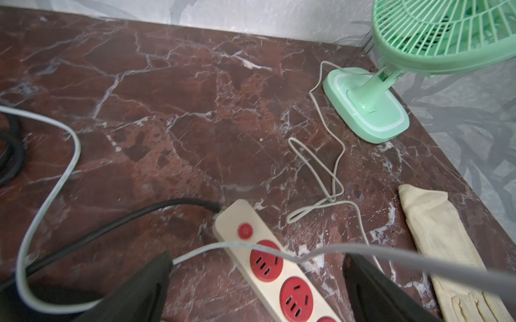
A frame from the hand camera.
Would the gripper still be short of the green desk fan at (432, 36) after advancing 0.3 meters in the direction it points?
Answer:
no
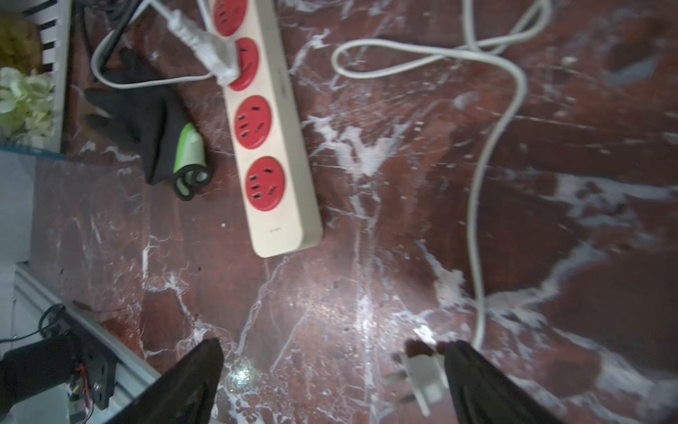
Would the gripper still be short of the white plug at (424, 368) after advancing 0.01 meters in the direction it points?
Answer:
yes
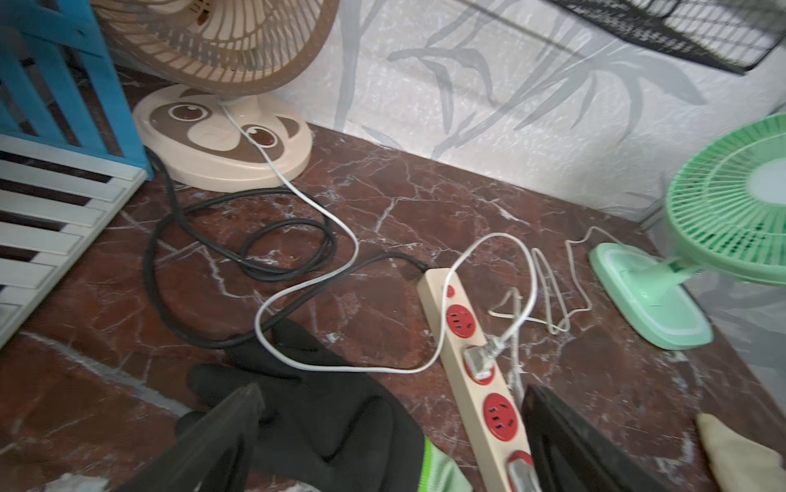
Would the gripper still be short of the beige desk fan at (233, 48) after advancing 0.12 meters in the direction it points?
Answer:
yes
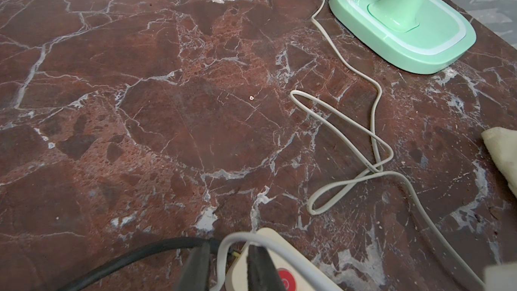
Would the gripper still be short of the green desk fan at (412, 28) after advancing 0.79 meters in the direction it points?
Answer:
no
